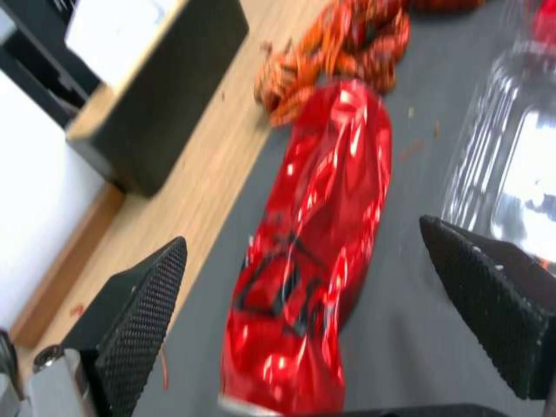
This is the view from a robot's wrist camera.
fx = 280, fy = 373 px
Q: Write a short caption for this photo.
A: Gripper reaching for a shiny red package
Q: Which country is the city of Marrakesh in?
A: Morocco
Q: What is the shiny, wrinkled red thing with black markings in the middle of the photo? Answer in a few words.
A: A red foil-like package
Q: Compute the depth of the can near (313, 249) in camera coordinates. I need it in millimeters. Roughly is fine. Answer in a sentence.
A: In this image, the depth of the can near (313, 249) is roughly 147 mm.
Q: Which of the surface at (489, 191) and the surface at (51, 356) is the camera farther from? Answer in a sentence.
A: Seen from the camera, of the surface at (489, 191) and the surface at (51, 356) the further one is the surface at (489, 191).
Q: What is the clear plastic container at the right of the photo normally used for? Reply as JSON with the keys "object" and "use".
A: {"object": "clear plastic container", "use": "holding or storing things such as food"}
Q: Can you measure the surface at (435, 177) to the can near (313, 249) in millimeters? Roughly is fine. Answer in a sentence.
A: The surface at (435, 177) and the can near (313, 249) sit about 86 mm from each other.
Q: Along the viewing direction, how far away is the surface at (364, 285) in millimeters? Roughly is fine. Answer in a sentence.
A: The surface at (364, 285) lies at roughly 171 mm from the camera.
